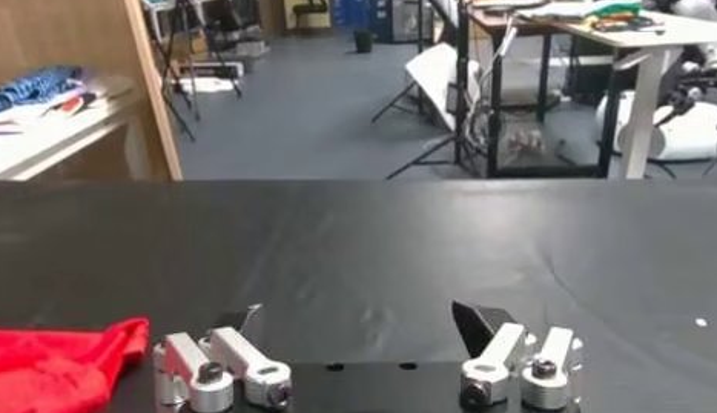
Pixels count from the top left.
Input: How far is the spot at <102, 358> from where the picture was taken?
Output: 0.33 m
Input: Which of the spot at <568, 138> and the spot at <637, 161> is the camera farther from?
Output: The spot at <568, 138>
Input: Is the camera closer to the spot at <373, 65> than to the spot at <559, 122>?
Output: No
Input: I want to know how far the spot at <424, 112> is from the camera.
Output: 3.45 m
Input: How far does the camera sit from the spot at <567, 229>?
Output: 0.50 m
